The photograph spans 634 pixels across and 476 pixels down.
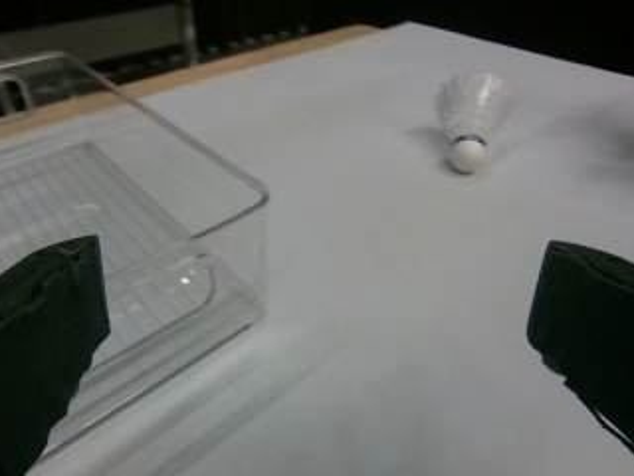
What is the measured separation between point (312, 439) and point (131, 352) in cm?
9.7

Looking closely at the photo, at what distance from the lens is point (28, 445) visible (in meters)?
0.061

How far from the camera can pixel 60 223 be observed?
27.4 cm

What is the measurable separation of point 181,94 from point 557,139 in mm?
363

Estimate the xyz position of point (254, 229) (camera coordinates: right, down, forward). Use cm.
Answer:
(-2.7, -0.4, 18.2)

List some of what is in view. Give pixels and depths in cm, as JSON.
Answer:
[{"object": "bin", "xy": [54, 229], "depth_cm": 26.9}, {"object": "shuttlecock", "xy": [472, 114], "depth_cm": 35.5}]

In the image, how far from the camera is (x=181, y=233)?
0.275 meters

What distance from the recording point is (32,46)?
1.248m

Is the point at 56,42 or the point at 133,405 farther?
the point at 56,42

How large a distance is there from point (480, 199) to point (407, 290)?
118mm

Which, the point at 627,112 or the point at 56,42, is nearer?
the point at 627,112

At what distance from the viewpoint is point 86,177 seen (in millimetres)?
315

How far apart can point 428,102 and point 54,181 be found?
0.359 m

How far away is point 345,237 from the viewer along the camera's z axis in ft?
0.933

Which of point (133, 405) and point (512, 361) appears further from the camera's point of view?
point (512, 361)

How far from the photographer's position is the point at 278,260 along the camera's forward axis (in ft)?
0.865

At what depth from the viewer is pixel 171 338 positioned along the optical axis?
214 millimetres

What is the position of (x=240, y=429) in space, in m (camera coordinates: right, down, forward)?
(-0.033, 0.083, 0.184)
